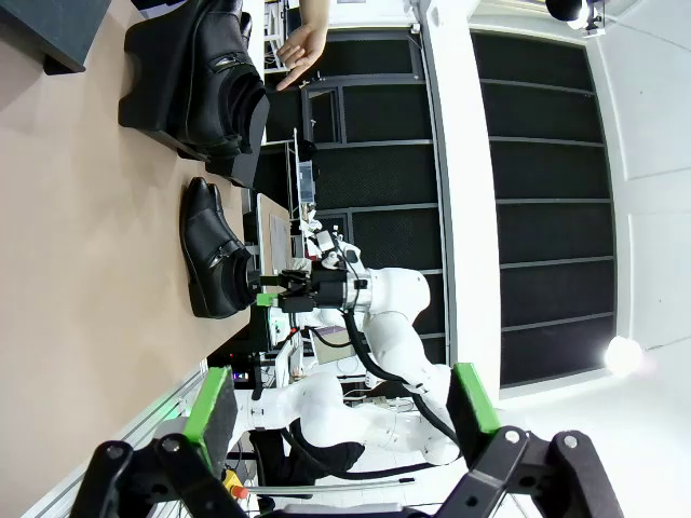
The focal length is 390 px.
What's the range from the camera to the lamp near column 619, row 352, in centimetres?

420.3

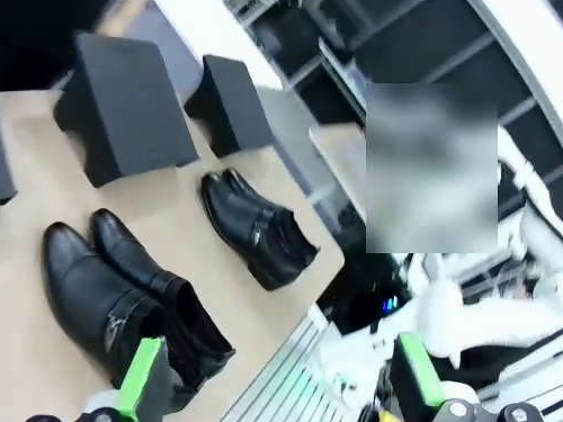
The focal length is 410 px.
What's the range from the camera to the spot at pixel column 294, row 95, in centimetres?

459.5

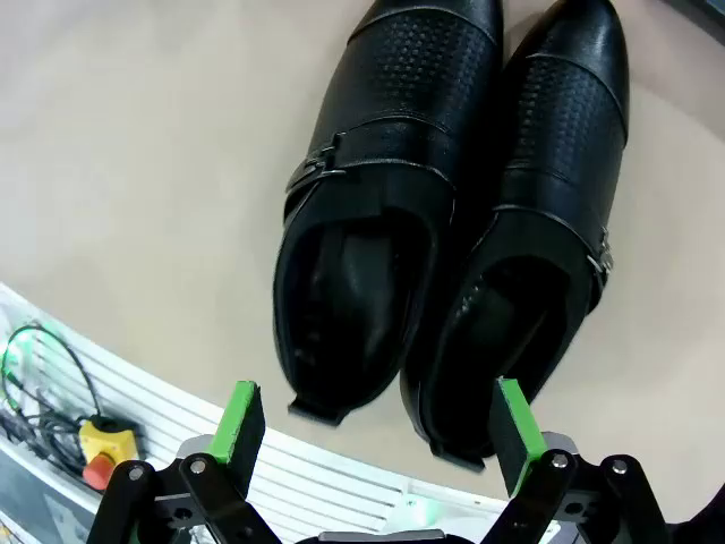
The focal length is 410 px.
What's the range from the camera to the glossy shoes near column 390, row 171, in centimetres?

15.2

